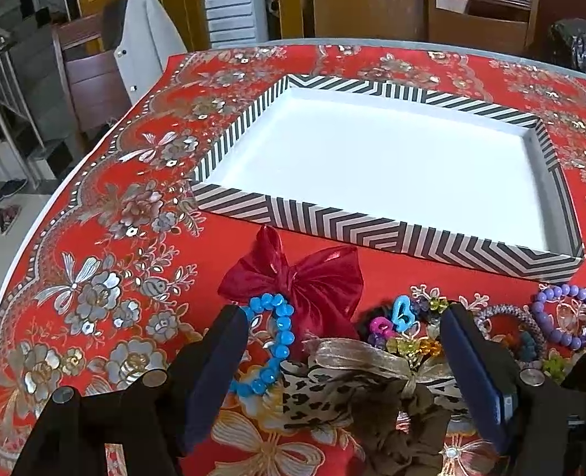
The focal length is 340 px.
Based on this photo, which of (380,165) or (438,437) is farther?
(380,165)

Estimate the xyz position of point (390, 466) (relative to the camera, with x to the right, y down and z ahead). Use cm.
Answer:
(4.4, 11.8, 14.1)

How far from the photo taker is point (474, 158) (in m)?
0.318

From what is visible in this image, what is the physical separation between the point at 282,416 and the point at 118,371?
12.5cm

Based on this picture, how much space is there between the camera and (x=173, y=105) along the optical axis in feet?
1.565

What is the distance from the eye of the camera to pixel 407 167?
1.039ft

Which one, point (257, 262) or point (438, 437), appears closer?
point (438, 437)

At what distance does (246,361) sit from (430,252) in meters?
0.152

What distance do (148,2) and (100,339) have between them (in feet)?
3.035

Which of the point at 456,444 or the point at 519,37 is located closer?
the point at 456,444

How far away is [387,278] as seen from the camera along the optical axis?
0.242 meters

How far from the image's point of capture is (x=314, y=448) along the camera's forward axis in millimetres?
171

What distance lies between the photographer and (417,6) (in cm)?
81.2

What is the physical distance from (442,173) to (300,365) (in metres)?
0.230

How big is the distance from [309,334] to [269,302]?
36 millimetres

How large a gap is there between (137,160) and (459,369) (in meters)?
0.409

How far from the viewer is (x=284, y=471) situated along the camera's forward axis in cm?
16.4

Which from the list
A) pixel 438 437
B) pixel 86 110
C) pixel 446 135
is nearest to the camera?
pixel 438 437

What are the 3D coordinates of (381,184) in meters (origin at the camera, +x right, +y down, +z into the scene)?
(0.081, -0.049, 0.305)

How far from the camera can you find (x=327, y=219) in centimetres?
25.1

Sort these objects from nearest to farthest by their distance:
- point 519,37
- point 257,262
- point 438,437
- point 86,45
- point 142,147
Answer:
1. point 438,437
2. point 257,262
3. point 142,147
4. point 519,37
5. point 86,45

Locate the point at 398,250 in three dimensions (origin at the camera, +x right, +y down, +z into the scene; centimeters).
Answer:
(7.9, 1.0, 24.9)

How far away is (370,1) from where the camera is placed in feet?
2.798
